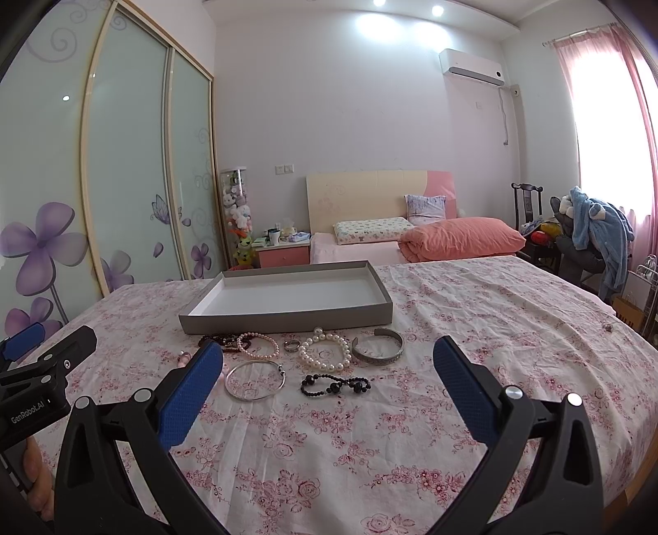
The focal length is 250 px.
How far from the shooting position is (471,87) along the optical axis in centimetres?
202.0

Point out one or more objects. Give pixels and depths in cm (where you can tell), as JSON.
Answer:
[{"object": "nightstand", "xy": [283, 250], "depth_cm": 212.4}, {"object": "small ring", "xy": [291, 345]}, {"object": "pink pearl strand", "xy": [257, 345]}, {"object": "bed", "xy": [356, 254]}, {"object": "wide silver cuff", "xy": [378, 350], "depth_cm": 30.0}, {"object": "table", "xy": [514, 329], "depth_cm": 28.2}]

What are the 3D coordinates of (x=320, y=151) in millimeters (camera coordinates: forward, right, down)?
(2230, -76, -1092)

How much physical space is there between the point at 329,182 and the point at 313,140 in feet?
1.450

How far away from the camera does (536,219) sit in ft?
6.262

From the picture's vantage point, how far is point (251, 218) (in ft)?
7.804

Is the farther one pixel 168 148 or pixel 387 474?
pixel 168 148

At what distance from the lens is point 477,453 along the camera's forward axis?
0.138 meters

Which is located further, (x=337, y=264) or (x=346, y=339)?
(x=337, y=264)

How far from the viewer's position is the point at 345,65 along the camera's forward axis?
1.953 metres

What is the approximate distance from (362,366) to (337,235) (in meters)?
1.793

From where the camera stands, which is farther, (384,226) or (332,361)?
(384,226)

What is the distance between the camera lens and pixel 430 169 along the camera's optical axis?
7.602 ft

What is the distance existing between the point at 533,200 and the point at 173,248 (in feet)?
11.077

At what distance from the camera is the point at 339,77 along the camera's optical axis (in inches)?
78.62

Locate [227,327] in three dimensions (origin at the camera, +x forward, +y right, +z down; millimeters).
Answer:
(345, -148, 88)

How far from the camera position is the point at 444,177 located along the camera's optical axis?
2283mm

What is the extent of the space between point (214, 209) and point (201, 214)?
29.2cm
